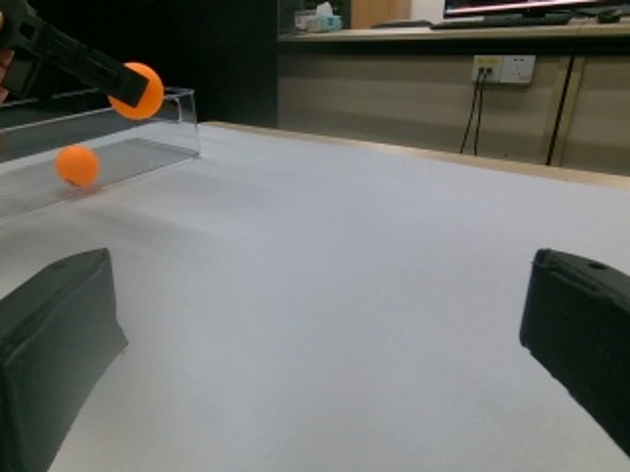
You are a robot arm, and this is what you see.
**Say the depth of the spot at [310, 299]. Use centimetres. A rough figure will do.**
25 centimetres.

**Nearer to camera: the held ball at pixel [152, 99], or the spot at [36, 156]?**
The held ball at pixel [152, 99].

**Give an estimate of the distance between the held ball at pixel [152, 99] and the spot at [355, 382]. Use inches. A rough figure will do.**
9 inches.

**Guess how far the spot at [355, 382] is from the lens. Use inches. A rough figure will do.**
8 inches.

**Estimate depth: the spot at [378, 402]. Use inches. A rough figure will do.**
7 inches.

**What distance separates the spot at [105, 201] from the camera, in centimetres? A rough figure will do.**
39 centimetres.

